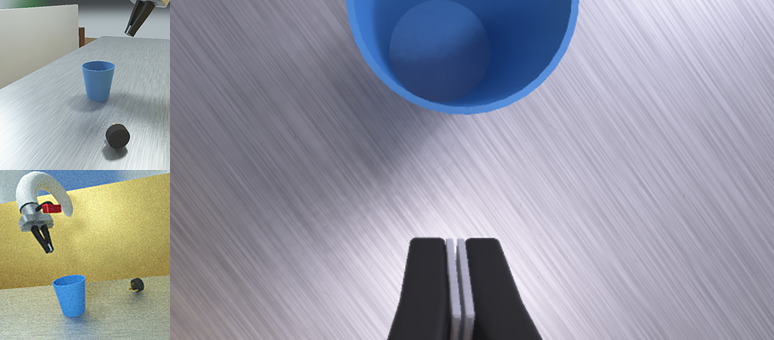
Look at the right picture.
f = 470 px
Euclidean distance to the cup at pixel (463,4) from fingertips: 0.203 m.
